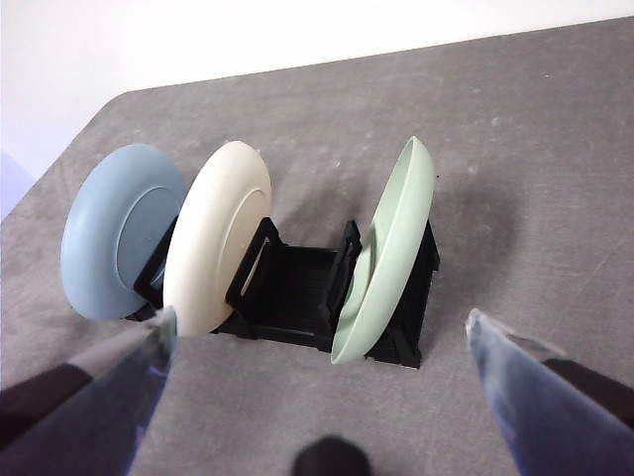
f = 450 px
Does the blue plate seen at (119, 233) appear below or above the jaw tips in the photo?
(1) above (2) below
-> 1
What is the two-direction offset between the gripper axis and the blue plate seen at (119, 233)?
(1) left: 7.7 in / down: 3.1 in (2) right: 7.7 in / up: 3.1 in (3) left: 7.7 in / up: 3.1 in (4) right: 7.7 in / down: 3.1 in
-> 1
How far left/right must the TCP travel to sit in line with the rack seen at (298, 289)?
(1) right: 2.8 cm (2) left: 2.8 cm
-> 2
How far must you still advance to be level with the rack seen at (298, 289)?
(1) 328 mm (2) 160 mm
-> 1
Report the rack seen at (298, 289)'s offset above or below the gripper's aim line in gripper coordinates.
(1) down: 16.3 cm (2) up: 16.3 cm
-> 1
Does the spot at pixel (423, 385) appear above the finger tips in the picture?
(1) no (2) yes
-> 1
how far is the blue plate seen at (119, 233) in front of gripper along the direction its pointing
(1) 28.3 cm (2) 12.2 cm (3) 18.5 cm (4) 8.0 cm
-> 1
